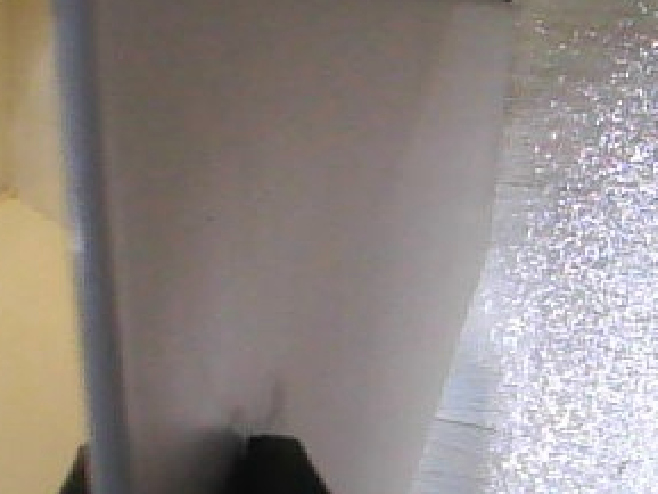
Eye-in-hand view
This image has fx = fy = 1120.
**Between the point at (208, 470) and the point at (110, 124), which is further from where the shot was taken?**
The point at (208, 470).

**quick q: the point at (99, 379) under 40 mm from the cam? (Y/N)**
N.

**Depth reading at the point at (133, 73)? Measure in millimetres. Roughly is fine.**
78 mm.

**Farther one, the point at (196, 244) or the point at (545, 358)?**
The point at (545, 358).

**Distance of the point at (624, 117) from the lens? Measure in millimetres. Roughly is fine.**
580 mm.

